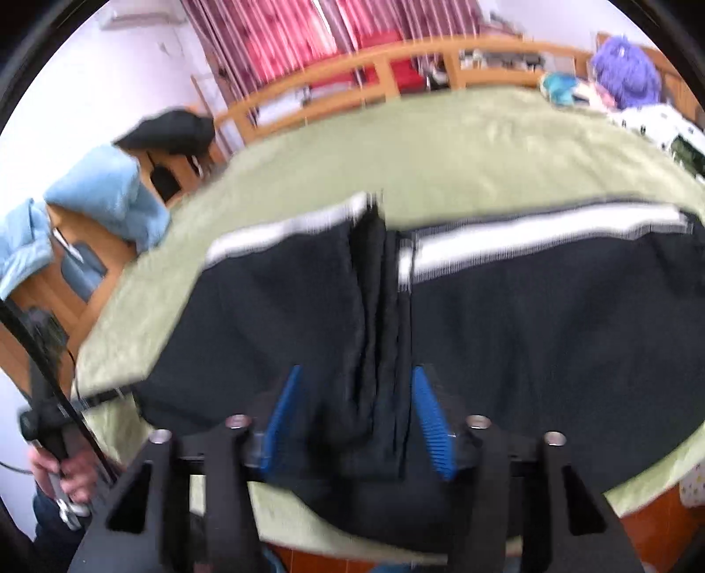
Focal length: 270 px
pixel [541, 284] camera range: 16.3cm
camera-to-pixel [439, 448] distance: 7.4cm
pixel [422, 229] observed depth: 25.0cm
depth order pixel [146, 352] vs pixel [503, 259] - farther: Pixel [146, 352]
nearer the camera, pixel [280, 391] or pixel [409, 318]: Pixel [280, 391]
